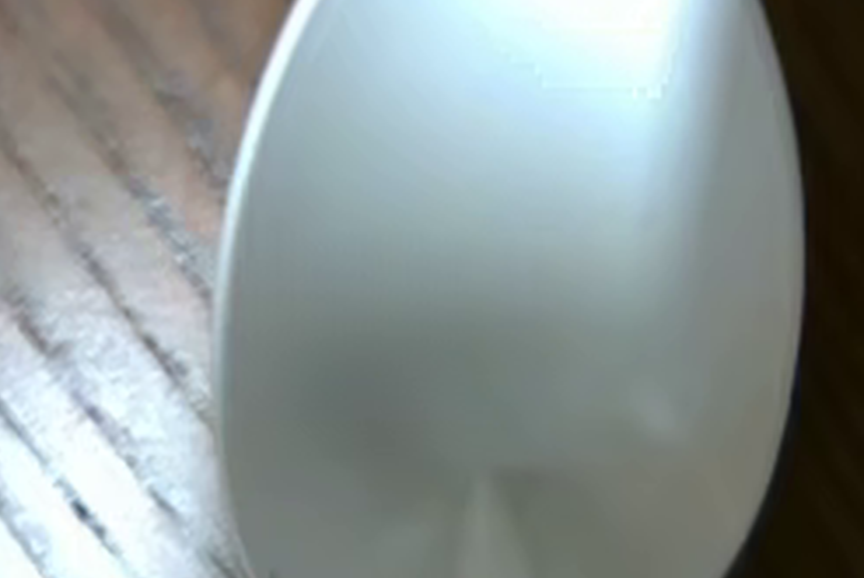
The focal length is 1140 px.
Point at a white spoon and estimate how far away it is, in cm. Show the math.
Position in the image: (508, 289)
Endpoints: (222, 413), (785, 413)
Apparent size = 785 - 222 = 563 px
Real size ≈ 4.1 cm
Depth = focal length × real size / apparent size = 1140 × 4.1 / 563 = 8.3 cm
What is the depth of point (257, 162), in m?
0.078
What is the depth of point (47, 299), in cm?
8.3
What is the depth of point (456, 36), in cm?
7.5
